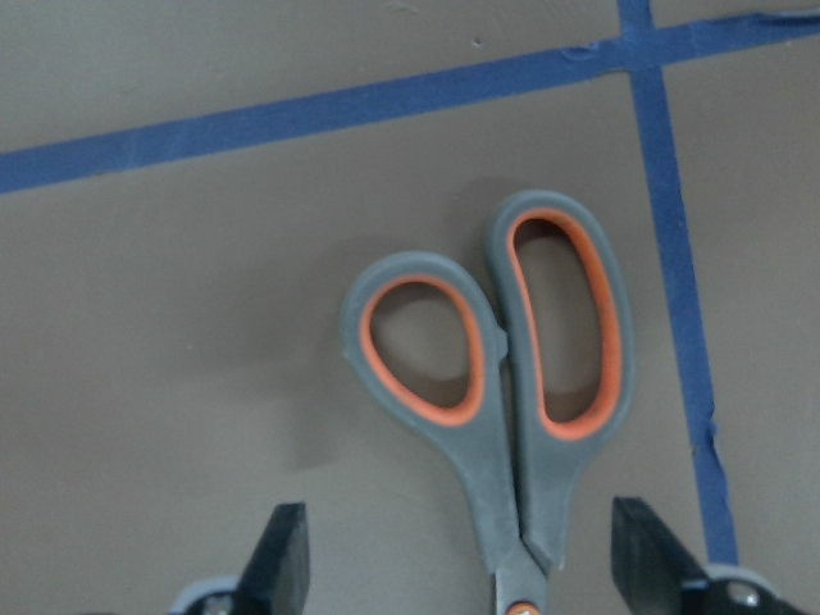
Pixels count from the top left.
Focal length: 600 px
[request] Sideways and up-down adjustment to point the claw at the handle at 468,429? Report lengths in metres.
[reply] 0.003 metres to the right and 0.025 metres up, then it's aligned.
